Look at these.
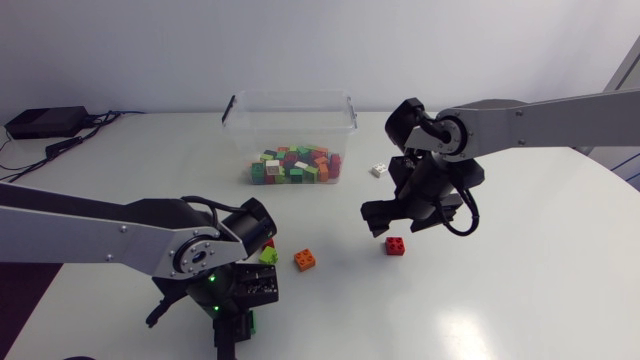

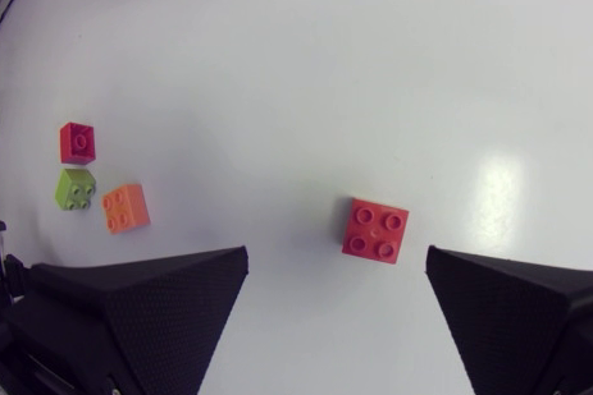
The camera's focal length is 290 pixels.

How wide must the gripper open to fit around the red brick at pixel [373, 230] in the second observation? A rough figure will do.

3 cm

